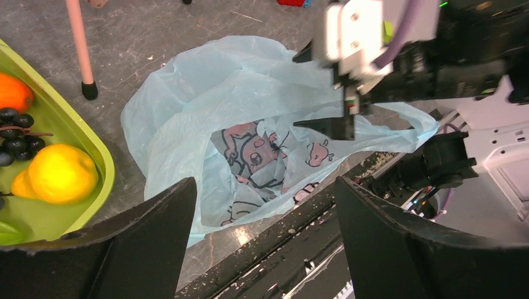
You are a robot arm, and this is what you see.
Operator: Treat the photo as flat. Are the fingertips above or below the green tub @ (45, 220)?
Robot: above
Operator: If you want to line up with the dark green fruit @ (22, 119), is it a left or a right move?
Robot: left
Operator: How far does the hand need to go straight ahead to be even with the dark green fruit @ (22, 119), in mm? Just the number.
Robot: 150
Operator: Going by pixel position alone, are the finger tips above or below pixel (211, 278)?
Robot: above
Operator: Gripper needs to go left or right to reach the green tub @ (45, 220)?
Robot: left
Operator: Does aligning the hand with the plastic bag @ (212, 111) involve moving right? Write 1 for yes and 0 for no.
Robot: 0
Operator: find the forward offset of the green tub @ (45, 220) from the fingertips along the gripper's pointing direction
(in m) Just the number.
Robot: 0.064
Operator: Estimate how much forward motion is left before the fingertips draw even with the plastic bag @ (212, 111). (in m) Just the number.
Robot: 0.147
